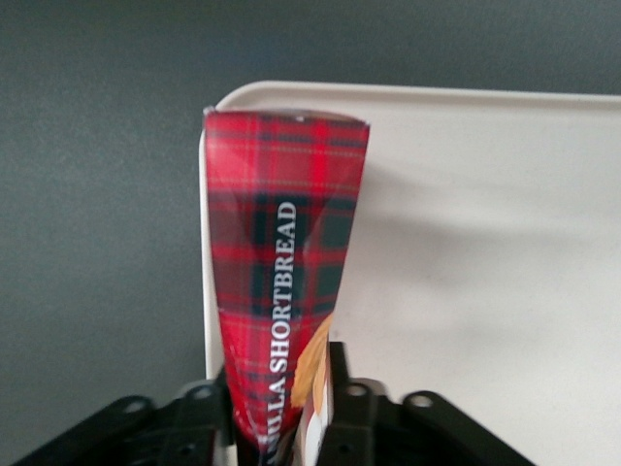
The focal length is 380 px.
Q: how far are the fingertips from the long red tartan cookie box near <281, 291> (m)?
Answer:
roughly 0.076m
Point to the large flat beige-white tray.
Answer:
<465, 244>
